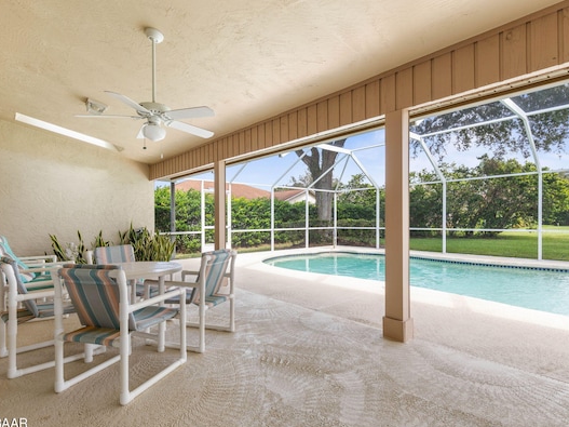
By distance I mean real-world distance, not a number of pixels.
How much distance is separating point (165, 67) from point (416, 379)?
3.75m

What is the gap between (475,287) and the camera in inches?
257

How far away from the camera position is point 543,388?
7.36ft

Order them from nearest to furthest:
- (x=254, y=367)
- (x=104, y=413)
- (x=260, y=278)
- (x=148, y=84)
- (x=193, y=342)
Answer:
(x=104, y=413)
(x=254, y=367)
(x=193, y=342)
(x=148, y=84)
(x=260, y=278)

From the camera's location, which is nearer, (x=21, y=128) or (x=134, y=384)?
(x=134, y=384)

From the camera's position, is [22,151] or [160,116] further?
[22,151]

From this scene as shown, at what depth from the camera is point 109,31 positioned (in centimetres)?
281

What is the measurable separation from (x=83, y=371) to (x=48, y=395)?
36 cm

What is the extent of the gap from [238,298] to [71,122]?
459cm

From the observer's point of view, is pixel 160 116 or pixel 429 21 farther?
pixel 160 116

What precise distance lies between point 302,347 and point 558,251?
12937mm

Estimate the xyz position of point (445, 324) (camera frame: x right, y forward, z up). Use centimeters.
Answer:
(181, 356, -125)

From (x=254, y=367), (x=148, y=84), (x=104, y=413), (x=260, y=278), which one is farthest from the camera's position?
(x=260, y=278)

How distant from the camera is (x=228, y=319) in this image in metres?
3.83

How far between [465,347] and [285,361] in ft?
5.55

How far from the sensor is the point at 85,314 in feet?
7.44

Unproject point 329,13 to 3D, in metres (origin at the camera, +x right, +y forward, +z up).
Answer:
(0.34, 2.36, 1.49)

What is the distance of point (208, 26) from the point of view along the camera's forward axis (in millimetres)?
2641

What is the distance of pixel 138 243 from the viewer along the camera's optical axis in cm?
779

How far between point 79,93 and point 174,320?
332cm

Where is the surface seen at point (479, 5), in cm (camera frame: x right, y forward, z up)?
(135, 218, 143)

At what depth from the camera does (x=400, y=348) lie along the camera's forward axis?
2.94m

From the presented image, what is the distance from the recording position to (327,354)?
9.32 feet
